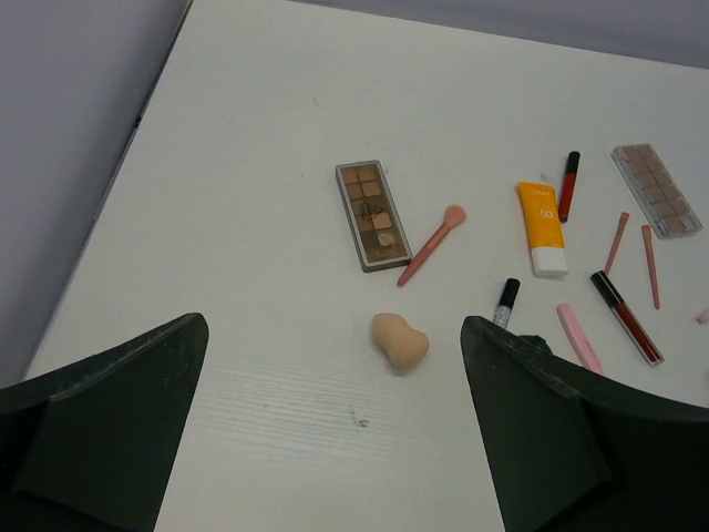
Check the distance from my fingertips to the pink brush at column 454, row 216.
34 cm

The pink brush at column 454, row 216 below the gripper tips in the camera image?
no

